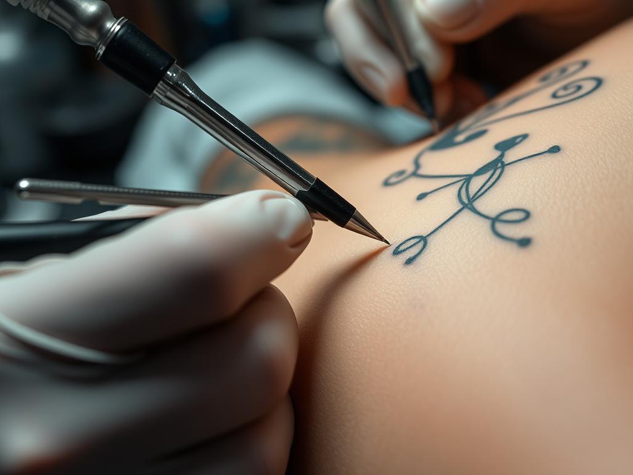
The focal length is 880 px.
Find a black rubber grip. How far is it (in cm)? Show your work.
Location: (136, 57)
Edge pixels: (112, 38), (162, 77)
Span in pixels = sqrt((162 - 112)**2 + (77 - 38)**2) = 63 px
Actual span ~ 1.9 cm
Distance from the camera = focal length * actual span / span in pixels = 880 * 1.9 / 63 = 26.5 cm
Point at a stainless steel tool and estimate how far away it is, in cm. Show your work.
Location: (112, 195)
Edge pixels: (15, 188), (327, 218)
Span in pixels = sqrt((327 - 15)**2 + (218 - 188)**2) = 313 px
Actual span ~ 9.3 cm
Distance from the camera = focal length * actual span / span in pixels = 880 * 9.3 / 313 = 26.1 cm
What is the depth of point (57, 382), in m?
0.246
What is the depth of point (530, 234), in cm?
27.4
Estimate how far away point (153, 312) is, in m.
0.246
